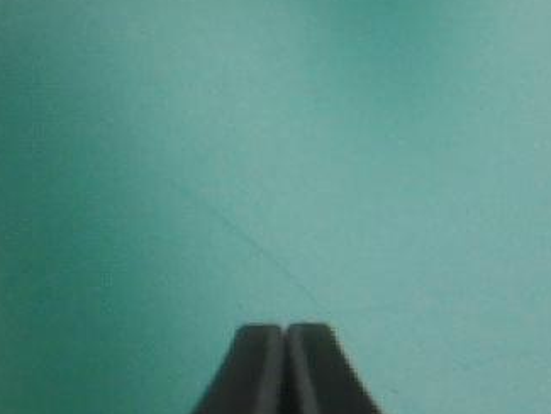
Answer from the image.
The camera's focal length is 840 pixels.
depth of the teal-green cover seen at (511, 138) - 533 mm
proximity winner the spot at (489, 353) vs the spot at (155, 114) - the spot at (489, 353)
Euclidean the spot at (155, 114)–the teal-green cover seen at (511, 138) - 230 mm
the spot at (451, 177) depth estimate - 522 mm
depth of the spot at (502, 330) - 479 mm
the spot at (85, 68) camera distance - 560 mm
the spot at (68, 138) range from camera - 537 mm
